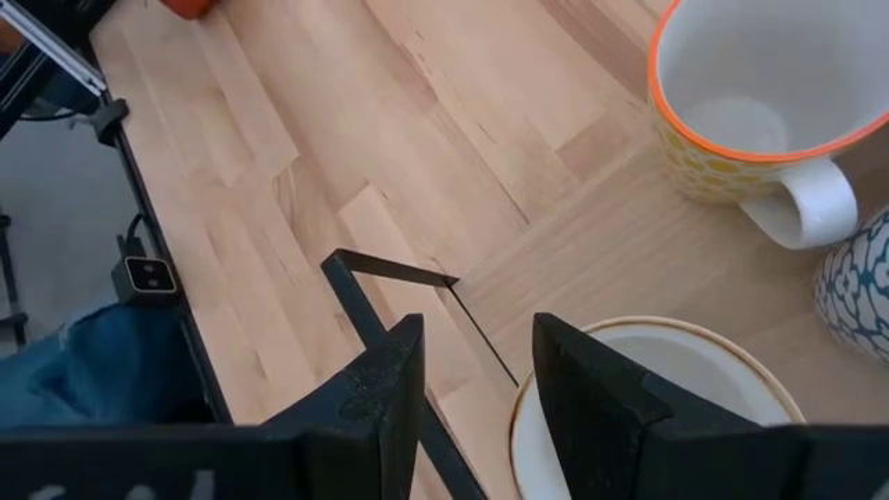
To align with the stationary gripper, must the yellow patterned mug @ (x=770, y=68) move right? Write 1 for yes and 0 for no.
0
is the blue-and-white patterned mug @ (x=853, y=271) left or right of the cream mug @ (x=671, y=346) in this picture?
Right.
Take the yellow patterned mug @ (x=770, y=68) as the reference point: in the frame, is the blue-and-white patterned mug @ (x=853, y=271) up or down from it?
Down.
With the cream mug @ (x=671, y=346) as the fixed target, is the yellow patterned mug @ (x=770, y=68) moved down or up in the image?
Down.
